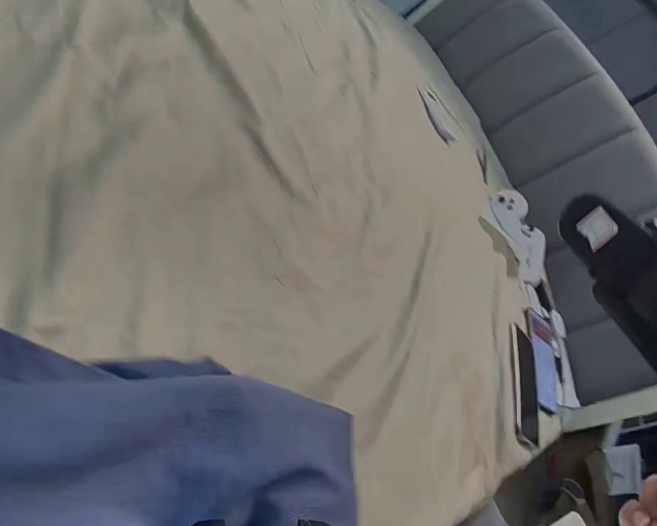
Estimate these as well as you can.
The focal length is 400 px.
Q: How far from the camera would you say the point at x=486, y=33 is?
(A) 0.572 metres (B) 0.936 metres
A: (B) 0.936 metres
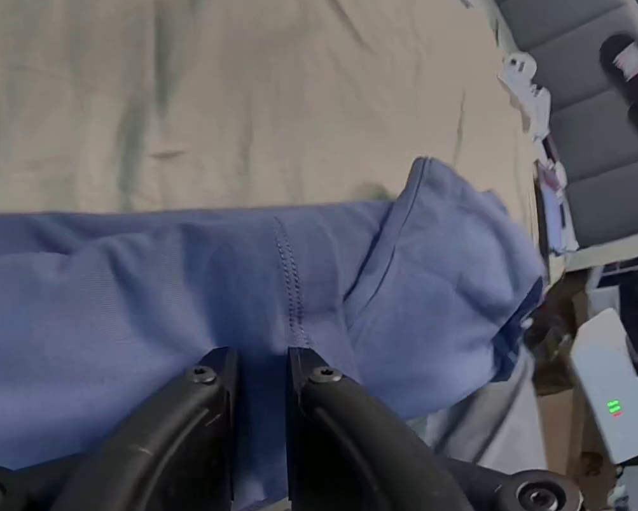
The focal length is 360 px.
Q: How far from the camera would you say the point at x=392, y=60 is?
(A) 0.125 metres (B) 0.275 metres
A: (B) 0.275 metres
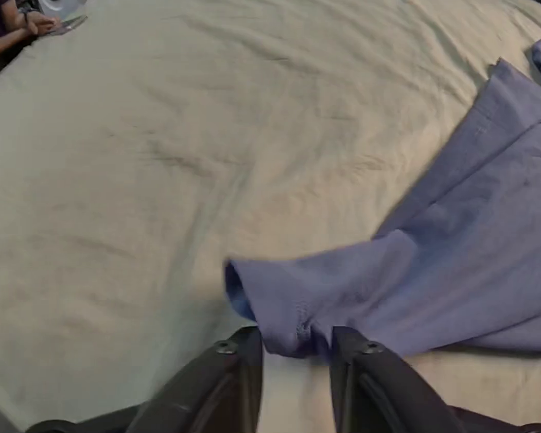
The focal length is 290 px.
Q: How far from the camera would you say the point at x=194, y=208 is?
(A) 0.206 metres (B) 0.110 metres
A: (A) 0.206 metres
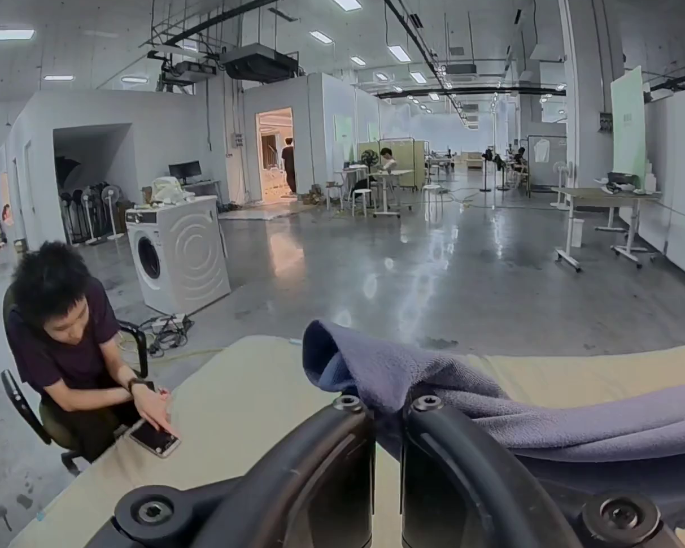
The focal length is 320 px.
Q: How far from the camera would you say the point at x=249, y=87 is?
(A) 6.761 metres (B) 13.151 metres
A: (A) 6.761 metres
